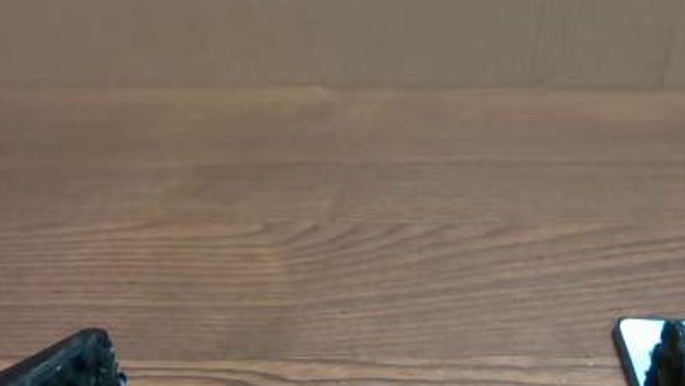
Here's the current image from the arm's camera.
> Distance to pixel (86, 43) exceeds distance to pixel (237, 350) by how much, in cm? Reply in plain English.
29.9 cm more distance.
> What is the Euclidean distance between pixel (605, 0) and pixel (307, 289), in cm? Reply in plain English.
About 43.5 cm.
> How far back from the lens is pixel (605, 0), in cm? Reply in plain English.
It's about 54.3 cm away.
